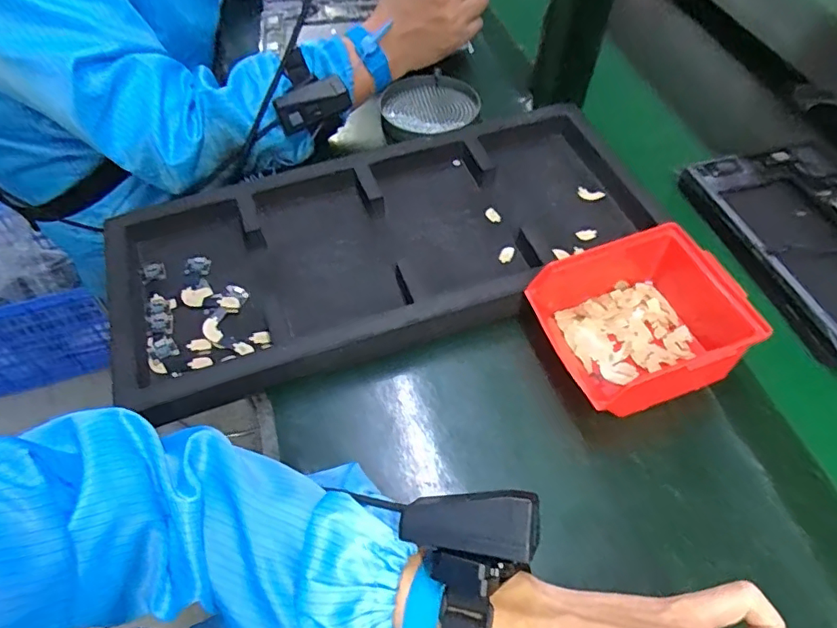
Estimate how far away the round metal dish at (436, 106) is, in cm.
64.0
